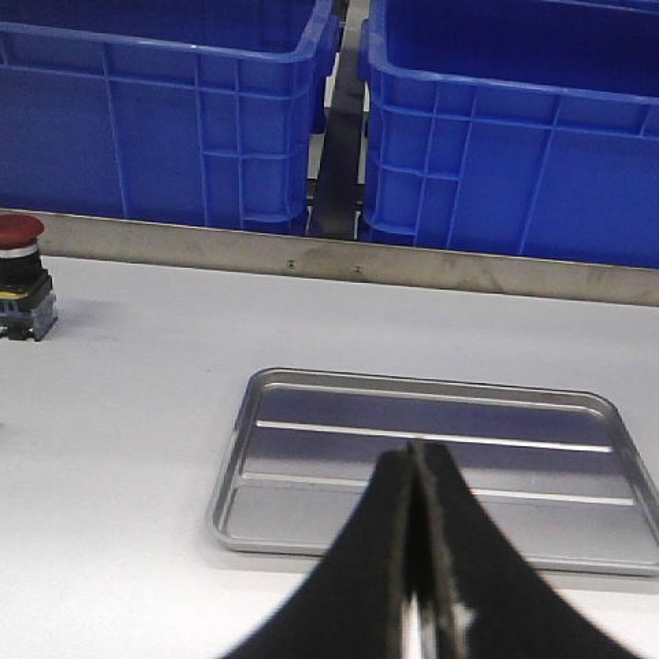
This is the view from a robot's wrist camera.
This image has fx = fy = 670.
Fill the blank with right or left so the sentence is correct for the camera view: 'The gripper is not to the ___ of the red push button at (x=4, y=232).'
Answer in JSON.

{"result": "left"}

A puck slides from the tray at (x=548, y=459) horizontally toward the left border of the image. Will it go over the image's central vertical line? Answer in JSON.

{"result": "yes"}

